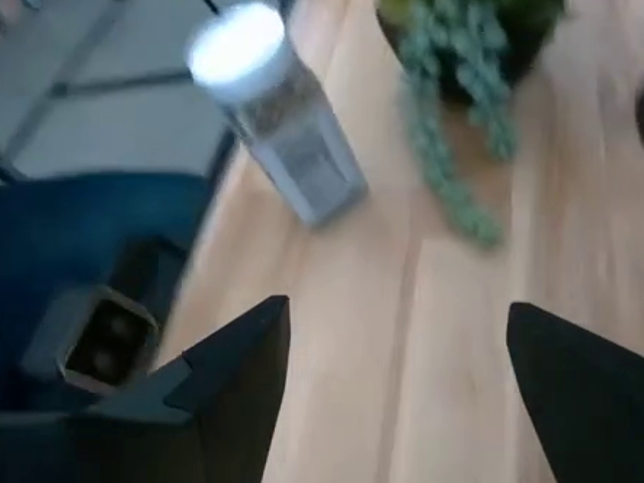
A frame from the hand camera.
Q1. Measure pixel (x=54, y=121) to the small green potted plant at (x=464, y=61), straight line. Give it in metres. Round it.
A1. 2.19 metres

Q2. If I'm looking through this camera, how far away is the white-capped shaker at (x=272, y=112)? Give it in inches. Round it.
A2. 8 inches

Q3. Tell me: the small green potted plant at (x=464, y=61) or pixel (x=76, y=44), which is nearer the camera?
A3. the small green potted plant at (x=464, y=61)

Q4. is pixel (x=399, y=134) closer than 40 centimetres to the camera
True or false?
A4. true

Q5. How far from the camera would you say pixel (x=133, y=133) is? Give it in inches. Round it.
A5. 70 inches

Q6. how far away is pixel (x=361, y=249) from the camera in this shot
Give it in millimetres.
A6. 250 millimetres

